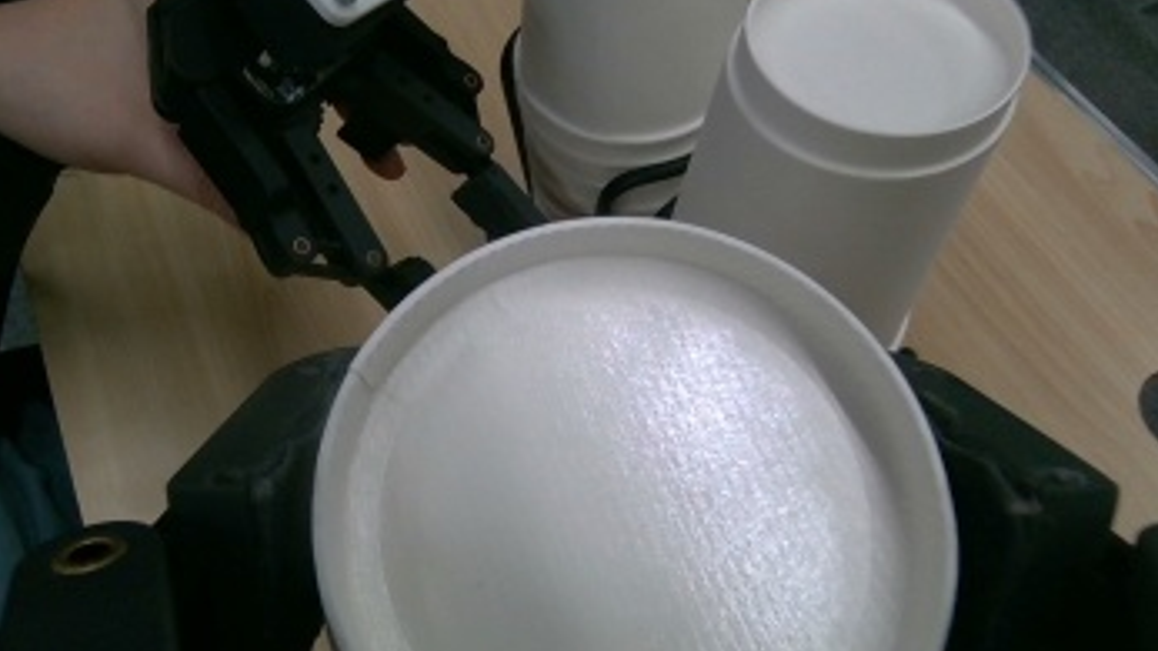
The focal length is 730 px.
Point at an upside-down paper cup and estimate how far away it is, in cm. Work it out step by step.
Location: (635, 509)
Endpoints: (315, 487), (946, 487)
Apparent size = 946 - 315 = 631 px
True size ≈ 6.3 cm
Distance from the camera = focal length · true size / apparent size = 730 · 6.3 / 631 = 7.3 cm
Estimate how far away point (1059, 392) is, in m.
0.366
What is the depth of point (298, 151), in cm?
21.8
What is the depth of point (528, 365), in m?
0.079
